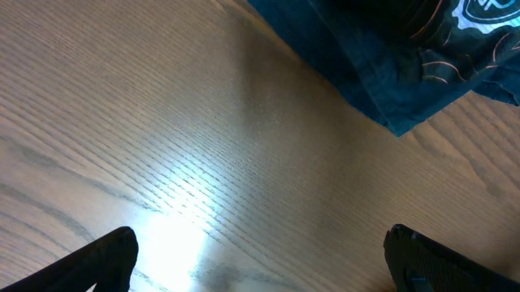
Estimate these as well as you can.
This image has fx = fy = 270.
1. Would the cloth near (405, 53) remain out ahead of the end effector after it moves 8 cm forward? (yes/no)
yes
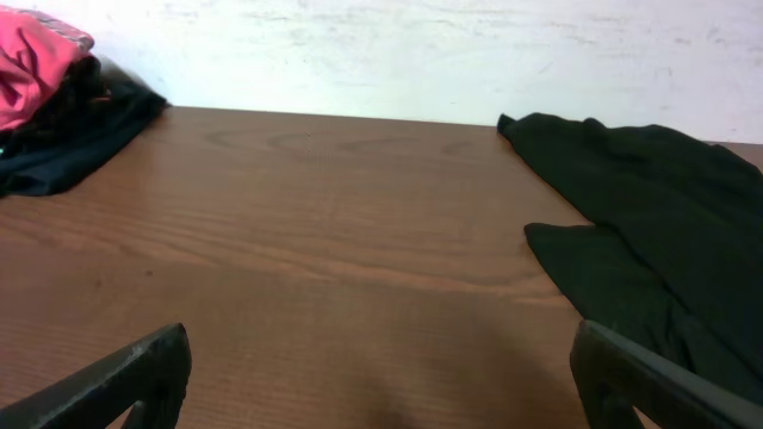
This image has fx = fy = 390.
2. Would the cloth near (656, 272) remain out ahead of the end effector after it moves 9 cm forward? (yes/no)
yes
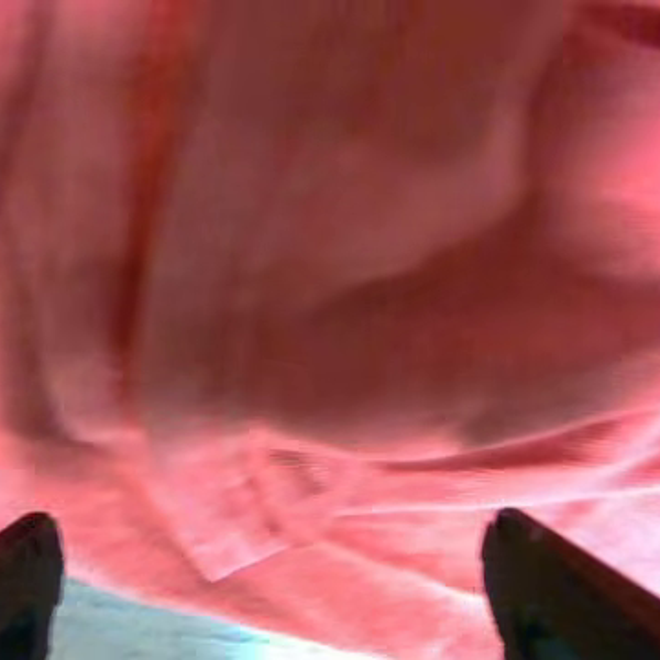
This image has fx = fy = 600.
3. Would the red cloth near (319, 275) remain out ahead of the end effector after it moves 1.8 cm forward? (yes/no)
yes
